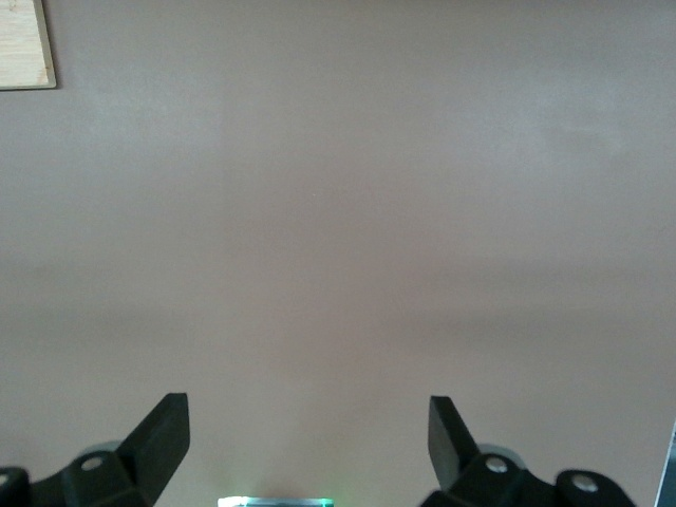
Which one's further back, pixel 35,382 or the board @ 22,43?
My answer is pixel 35,382.
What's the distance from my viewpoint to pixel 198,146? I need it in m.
0.569 meters.
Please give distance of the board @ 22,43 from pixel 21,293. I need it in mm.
I'd say 347 millimeters.
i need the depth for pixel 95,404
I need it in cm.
It's roughly 64.9 centimeters from the lens.
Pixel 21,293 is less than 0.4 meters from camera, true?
Nope
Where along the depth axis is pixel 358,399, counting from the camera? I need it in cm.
It's 66.2 centimeters away.
